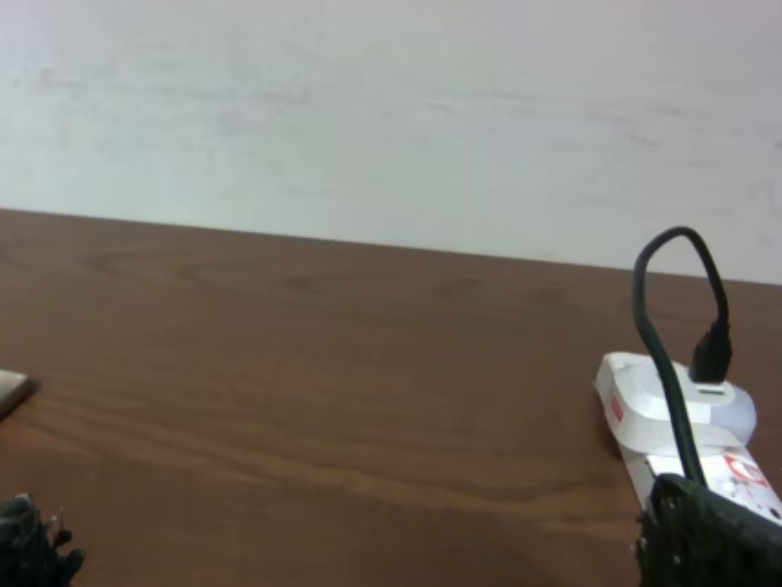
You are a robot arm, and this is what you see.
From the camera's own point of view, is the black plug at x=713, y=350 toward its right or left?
right
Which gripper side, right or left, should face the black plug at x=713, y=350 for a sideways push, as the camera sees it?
right
